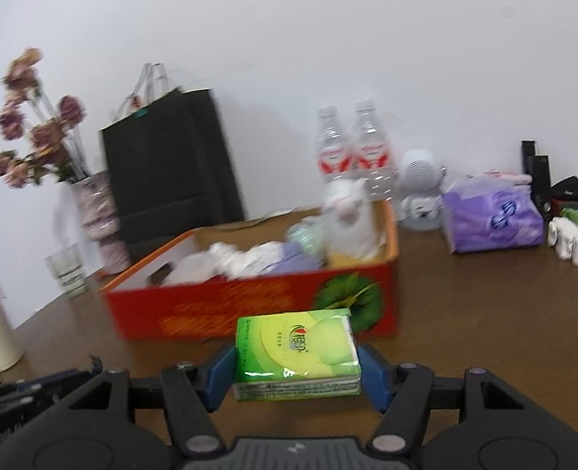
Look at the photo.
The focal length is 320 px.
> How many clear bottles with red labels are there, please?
There are two clear bottles with red labels.
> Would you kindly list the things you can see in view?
I can see a gripper, a green package, a red box with items inside, a black bag, flowers in a vase, a clear glass, bottles, a purple package and a table.
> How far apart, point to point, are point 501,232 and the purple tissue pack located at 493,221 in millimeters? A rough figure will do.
18 millimetres
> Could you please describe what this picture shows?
A black gripper is at a green package on a brown table, with an open red box of assorted items, a black bag, dried-looking flowers and other objects behind it against a plain pale wall.
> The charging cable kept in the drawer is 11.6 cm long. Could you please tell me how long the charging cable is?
The charging cable is 11.6 cm long.
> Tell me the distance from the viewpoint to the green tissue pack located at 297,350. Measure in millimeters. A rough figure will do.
131 millimetres
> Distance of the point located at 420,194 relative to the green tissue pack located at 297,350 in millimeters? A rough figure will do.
431 millimetres
